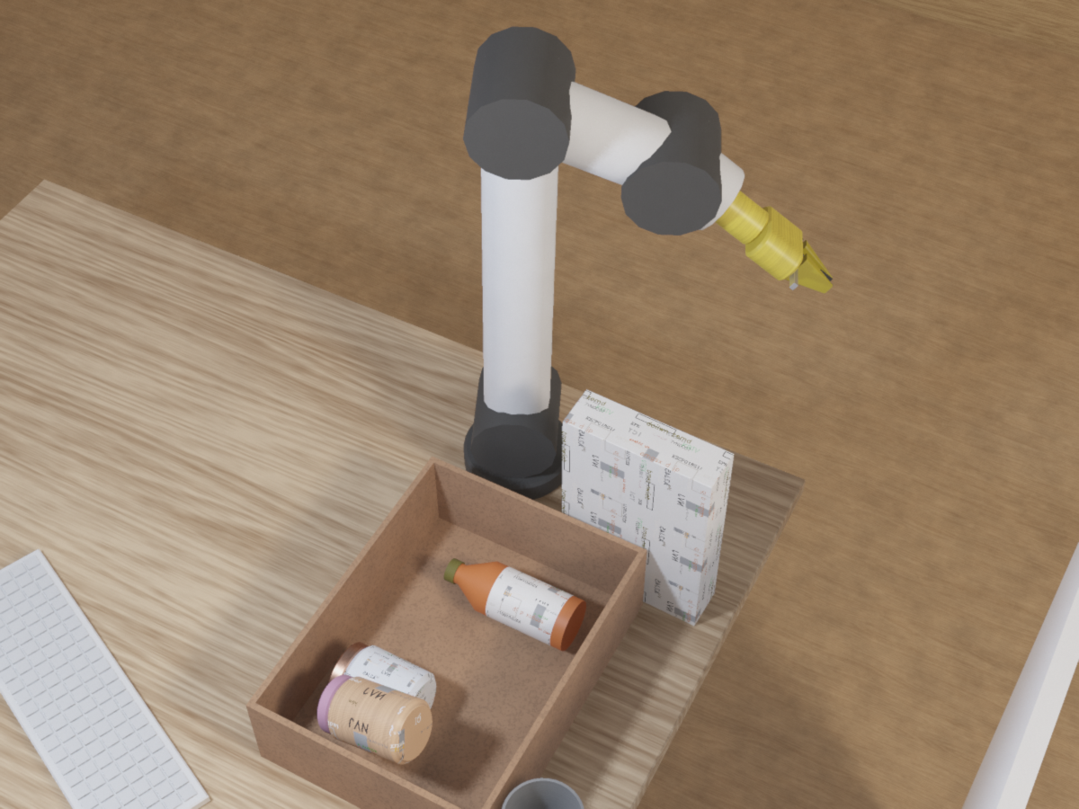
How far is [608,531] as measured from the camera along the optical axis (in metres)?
1.930

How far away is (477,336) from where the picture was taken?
11.730 ft

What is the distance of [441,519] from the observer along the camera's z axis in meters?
2.080

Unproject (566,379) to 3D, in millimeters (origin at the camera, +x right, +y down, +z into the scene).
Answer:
(60, -54, 3492)

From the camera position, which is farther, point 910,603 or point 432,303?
point 432,303

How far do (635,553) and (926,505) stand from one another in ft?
4.984

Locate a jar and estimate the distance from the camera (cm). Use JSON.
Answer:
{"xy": [375, 718], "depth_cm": 172.7}

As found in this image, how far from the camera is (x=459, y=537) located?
6.759 feet

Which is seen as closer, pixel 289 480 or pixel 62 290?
pixel 289 480

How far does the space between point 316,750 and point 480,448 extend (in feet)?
1.502

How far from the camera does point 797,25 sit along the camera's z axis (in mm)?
4296

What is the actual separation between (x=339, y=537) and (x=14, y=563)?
0.410 m

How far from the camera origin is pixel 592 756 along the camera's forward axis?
1863mm

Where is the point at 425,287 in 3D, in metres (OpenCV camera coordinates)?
(-0.262, -0.270, 3.675)

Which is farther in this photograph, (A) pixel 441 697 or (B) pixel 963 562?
(B) pixel 963 562

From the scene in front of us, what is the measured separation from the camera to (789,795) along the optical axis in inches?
112.48

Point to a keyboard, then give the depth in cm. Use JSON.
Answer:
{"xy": [82, 701], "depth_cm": 189.4}

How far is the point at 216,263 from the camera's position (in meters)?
2.388

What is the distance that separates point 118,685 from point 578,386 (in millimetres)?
1720
